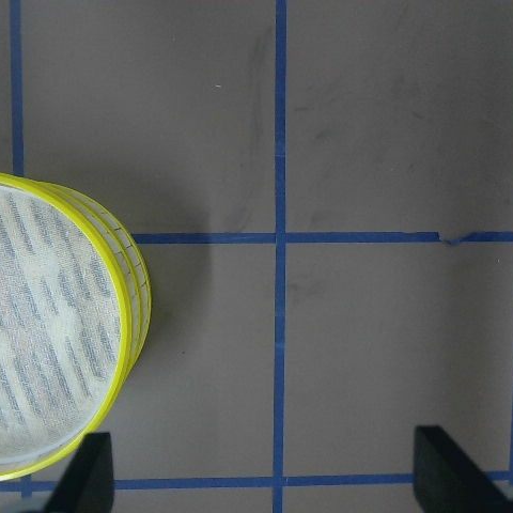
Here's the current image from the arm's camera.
Forward gap along the gripper's axis between gripper tips and the steamer? (Unit: centimeters)
Answer:
Roughly 22.0 centimetres ahead of the tips.
Which side of the fingers is the steamer on, and how far over? (Unit: centimeters)
Answer:
Looks like 18.2 centimetres left.
